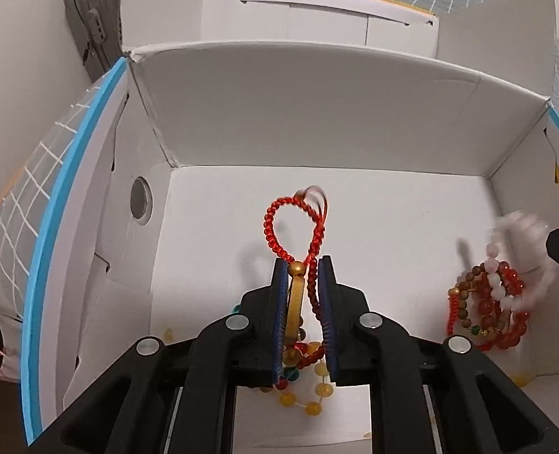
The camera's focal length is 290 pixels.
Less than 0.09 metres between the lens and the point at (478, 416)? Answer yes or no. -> yes
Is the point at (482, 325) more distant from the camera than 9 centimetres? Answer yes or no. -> yes
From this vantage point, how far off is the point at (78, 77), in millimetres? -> 535 millimetres
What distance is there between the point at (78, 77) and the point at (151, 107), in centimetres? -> 64 centimetres
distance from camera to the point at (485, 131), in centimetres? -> 19 centimetres
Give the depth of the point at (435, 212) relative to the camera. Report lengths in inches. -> 9 inches
